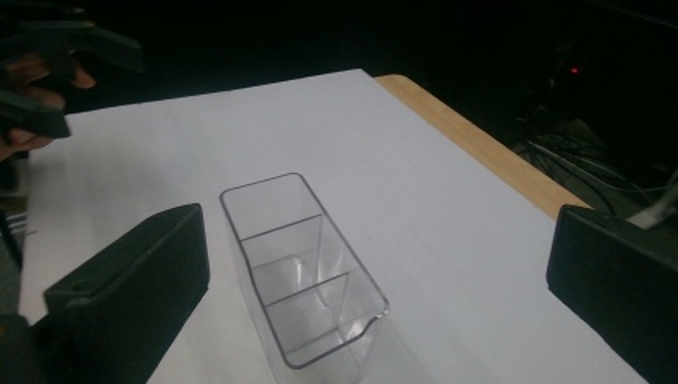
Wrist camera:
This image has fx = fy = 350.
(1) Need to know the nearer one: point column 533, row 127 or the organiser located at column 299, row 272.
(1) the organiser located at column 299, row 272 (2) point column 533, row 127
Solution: (1) the organiser located at column 299, row 272
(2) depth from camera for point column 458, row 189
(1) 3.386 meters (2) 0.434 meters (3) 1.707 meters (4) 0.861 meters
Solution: (2) 0.434 meters
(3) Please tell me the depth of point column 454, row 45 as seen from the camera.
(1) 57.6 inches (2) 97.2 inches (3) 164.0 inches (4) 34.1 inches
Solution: (1) 57.6 inches
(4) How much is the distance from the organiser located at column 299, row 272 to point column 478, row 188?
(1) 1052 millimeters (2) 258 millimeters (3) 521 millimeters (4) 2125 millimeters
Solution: (2) 258 millimeters
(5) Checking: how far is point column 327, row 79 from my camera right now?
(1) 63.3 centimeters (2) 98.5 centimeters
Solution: (1) 63.3 centimeters
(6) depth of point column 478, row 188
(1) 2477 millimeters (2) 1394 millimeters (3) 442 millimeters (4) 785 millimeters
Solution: (3) 442 millimeters
